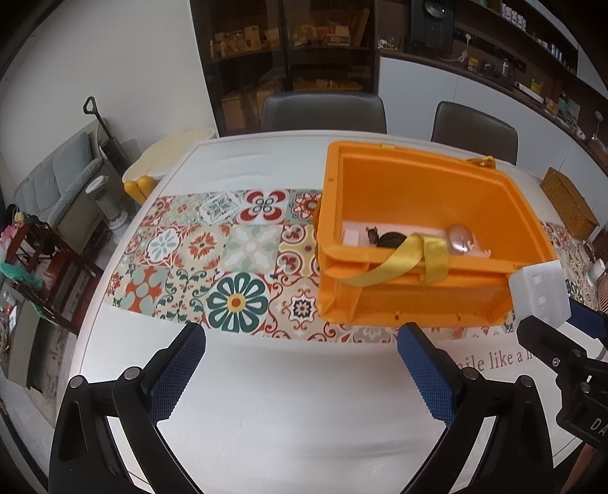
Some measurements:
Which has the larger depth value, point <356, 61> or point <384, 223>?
Point <356, 61>
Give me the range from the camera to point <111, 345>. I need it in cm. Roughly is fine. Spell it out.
Twenty-seven centimetres
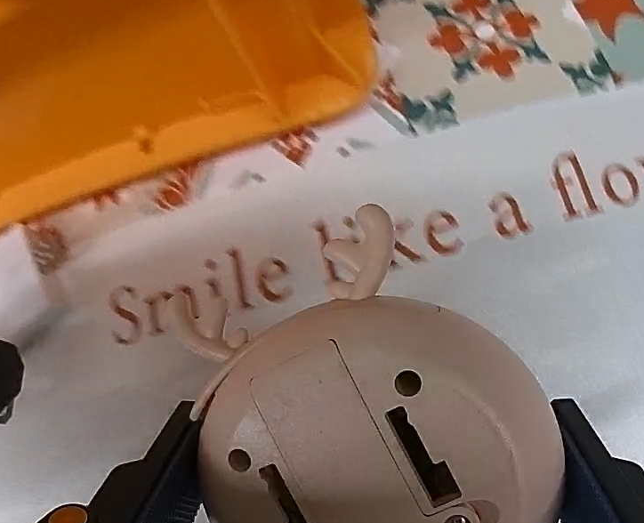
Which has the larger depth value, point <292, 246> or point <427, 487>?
Point <292, 246>
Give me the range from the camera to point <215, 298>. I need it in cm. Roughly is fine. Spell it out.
Twenty-one centimetres
